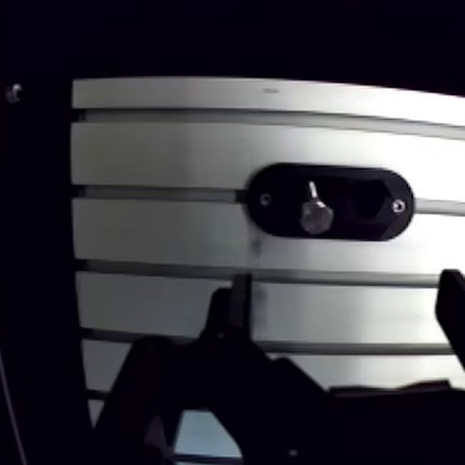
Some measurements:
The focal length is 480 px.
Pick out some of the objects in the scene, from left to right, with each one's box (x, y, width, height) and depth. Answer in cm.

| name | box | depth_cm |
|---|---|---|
| silver metal bolt | [6, 83, 16, 21] | 28.4 |
| black oval plate | [245, 163, 169, 78] | 28.5 |
| silver metal bolt | [301, 182, 33, 53] | 24.5 |

